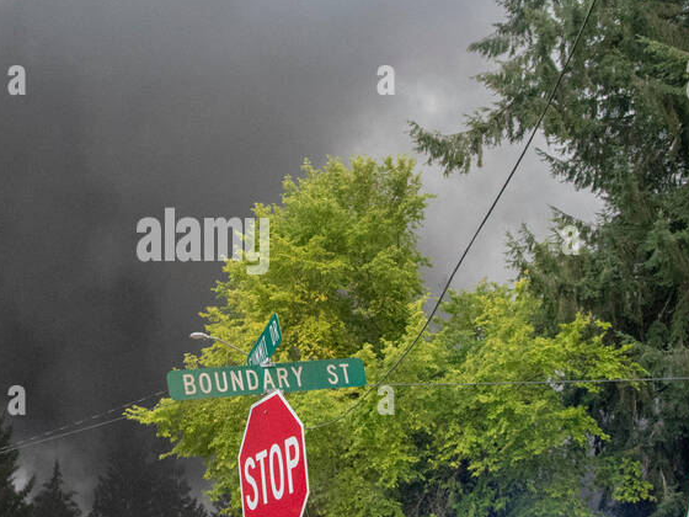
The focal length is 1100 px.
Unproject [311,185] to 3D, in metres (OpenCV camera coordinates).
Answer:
(-1.09, -2.35, 35.71)

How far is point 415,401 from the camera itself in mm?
26529

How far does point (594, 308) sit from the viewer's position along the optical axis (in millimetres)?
27003

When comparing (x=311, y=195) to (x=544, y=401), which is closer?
(x=544, y=401)

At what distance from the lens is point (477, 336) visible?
28.7m

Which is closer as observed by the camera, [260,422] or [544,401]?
[260,422]

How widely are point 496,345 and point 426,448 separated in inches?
140

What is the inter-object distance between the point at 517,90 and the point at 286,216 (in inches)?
388

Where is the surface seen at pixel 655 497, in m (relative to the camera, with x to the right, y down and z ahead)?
(7.17, 5.61, 26.57)

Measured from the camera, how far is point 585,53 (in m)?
27.9

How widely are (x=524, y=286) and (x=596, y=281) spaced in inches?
93.1

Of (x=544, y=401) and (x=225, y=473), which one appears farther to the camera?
(x=225, y=473)

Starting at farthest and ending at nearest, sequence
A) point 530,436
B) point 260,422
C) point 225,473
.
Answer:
point 225,473
point 530,436
point 260,422

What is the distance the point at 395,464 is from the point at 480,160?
26.0ft

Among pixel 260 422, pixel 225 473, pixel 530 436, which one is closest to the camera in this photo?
pixel 260 422

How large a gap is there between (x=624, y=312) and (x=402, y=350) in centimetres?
523

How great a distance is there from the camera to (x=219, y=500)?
110 ft

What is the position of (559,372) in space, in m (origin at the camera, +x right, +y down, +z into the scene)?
(4.88, 2.64, 26.05)

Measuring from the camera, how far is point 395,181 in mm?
36823

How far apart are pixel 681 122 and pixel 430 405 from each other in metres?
8.86

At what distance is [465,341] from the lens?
1116 inches

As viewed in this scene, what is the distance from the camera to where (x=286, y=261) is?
3313 centimetres

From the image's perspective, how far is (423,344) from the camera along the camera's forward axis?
27.5 metres
